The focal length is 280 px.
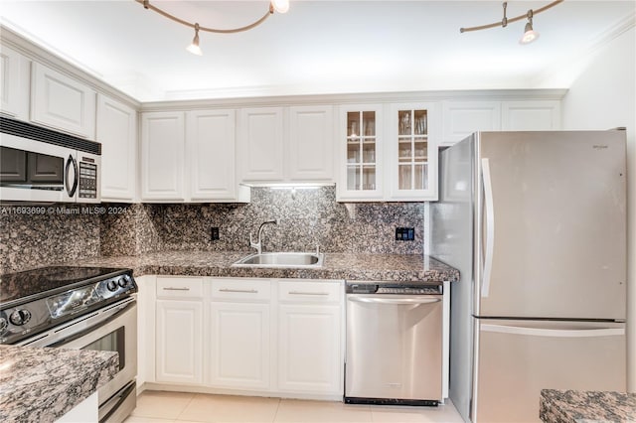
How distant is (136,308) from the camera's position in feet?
6.36

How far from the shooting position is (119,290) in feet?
5.78

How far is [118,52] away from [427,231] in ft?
9.55

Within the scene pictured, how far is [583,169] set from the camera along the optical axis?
5.44 ft

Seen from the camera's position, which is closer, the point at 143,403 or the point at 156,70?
the point at 143,403

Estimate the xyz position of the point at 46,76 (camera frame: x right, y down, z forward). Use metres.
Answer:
(-1.62, -0.80, 1.70)

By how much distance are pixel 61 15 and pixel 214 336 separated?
2.30 meters

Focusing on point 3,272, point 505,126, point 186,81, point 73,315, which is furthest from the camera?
point 186,81

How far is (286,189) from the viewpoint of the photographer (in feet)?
8.78

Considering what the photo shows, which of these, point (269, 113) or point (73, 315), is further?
point (269, 113)

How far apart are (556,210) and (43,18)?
337cm

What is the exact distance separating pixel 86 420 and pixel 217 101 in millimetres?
2276

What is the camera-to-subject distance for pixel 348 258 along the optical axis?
7.74 ft

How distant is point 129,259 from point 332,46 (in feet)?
7.45

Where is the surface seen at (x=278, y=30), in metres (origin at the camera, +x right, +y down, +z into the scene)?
(-0.26, -1.22, 1.91)

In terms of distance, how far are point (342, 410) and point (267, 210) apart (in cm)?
169

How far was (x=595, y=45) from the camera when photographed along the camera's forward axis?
1.95m

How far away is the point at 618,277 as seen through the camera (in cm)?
164

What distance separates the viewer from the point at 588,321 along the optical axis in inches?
65.1

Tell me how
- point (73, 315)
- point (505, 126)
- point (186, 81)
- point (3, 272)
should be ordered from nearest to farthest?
point (73, 315) → point (3, 272) → point (505, 126) → point (186, 81)

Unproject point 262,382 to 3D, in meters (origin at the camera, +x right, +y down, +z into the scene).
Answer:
(-0.39, 1.21, 2.00)

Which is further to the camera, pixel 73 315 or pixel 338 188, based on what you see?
pixel 338 188

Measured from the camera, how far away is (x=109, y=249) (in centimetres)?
246
